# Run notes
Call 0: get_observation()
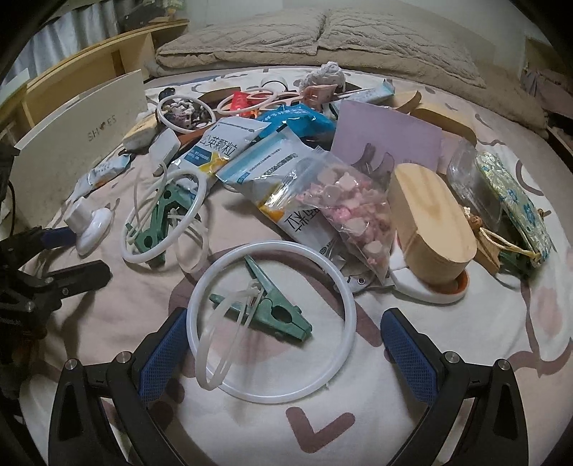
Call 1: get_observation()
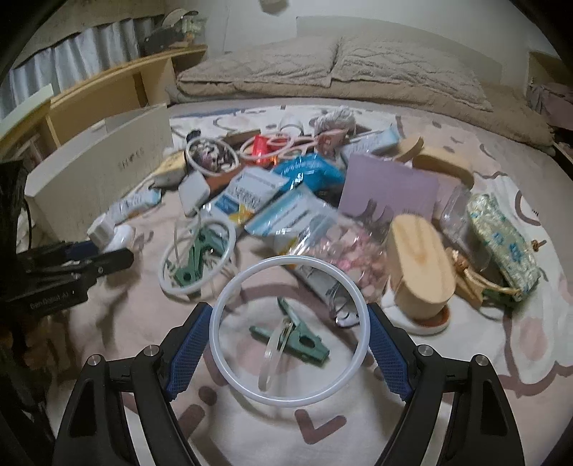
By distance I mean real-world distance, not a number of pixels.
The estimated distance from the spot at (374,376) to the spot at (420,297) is six centimetres.
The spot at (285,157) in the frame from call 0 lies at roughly fourteen centimetres from the camera.
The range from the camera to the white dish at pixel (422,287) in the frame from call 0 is ten centimetres.
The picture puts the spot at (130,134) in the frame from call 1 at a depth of twenty-six centimetres.
